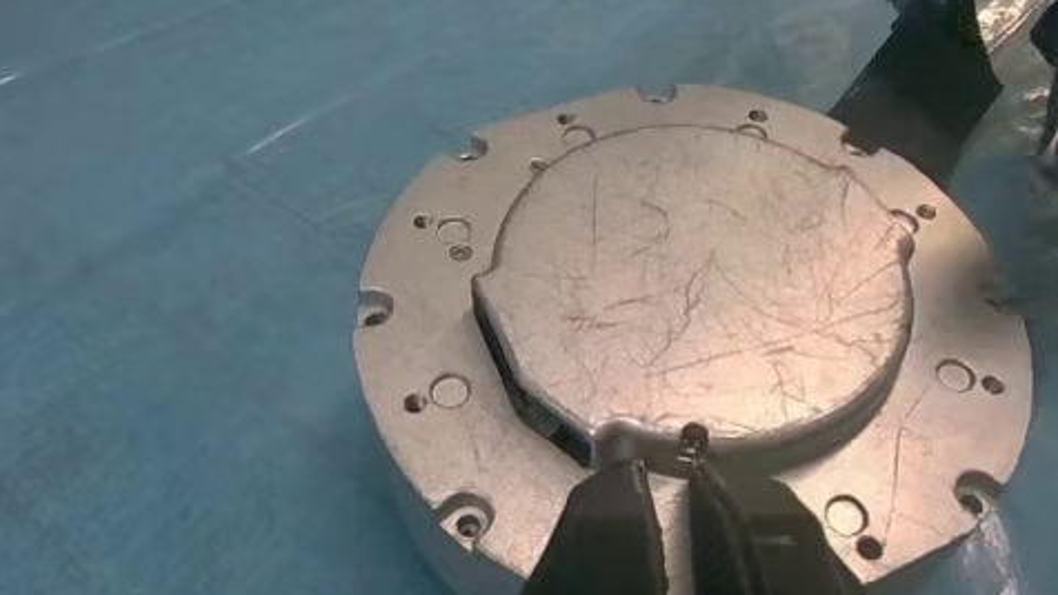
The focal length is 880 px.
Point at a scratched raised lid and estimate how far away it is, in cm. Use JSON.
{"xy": [712, 307], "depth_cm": 11.9}
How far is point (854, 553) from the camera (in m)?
0.106
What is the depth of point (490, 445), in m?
0.113
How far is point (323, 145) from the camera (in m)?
0.203
